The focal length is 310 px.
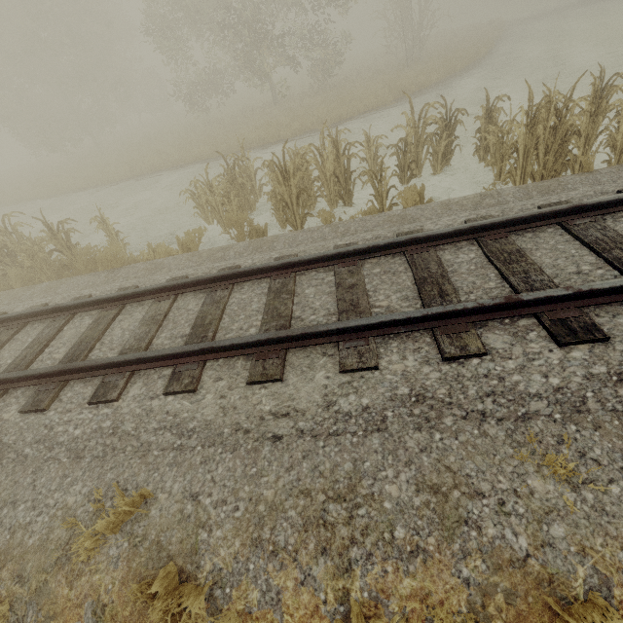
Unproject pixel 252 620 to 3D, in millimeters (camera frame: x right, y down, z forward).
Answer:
(-412, 2161, 2178)

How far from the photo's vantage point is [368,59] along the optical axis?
32906 millimetres

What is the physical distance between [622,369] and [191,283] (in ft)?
16.9

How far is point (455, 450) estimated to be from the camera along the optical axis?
8.20 ft

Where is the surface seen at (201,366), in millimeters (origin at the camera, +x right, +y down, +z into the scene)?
(-1274, 640, 3625)

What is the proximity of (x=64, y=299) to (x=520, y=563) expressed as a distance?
754 cm

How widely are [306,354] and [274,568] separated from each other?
6.01ft

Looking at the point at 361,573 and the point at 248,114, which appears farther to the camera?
the point at 248,114

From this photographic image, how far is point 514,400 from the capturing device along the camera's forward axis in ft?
8.57

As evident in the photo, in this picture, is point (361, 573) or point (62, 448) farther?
point (62, 448)

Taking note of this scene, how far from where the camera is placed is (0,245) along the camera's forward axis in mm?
8117

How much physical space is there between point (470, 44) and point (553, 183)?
25.8 meters

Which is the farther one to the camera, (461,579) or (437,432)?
(437,432)

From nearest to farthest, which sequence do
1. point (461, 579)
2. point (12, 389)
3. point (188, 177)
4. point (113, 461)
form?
point (461, 579) < point (113, 461) < point (12, 389) < point (188, 177)

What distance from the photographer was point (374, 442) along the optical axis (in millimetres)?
2701

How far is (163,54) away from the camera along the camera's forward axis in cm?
1838

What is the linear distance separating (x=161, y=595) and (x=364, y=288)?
133 inches

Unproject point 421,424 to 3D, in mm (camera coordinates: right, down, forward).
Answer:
(956, 981, 2695)

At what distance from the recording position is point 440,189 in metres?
7.82

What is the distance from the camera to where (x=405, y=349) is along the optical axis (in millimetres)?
3172

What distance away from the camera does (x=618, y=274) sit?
324 cm

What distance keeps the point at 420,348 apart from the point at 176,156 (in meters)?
19.2

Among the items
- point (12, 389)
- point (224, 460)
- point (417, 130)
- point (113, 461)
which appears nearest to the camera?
point (224, 460)
